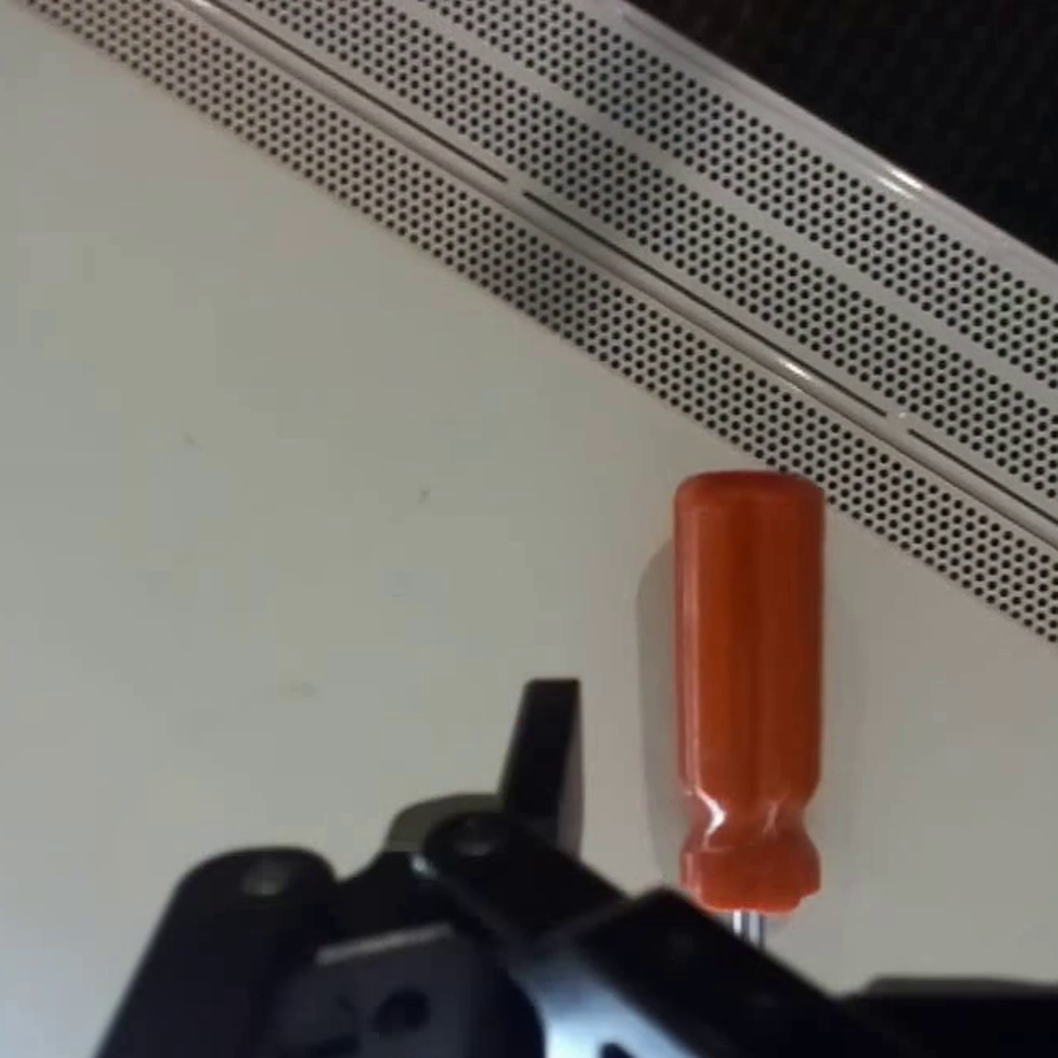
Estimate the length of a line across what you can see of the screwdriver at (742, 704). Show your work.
Real size ~ 2.9 cm
Endpoints: (674, 704), (823, 704)
Size in pixels = 823 - 674 = 149 px
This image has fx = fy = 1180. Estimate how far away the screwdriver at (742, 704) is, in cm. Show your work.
Distance = focal length * real size / size in pixels = 1180 * 2.9 / 149 = 23.0 cm
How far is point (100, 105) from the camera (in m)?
0.247
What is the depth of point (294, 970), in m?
0.096
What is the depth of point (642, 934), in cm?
9.3
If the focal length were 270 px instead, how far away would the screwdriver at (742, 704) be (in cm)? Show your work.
Distance = focal length * real size / size in pixels = 270 * 2.9 / 149 = 5.3 cm
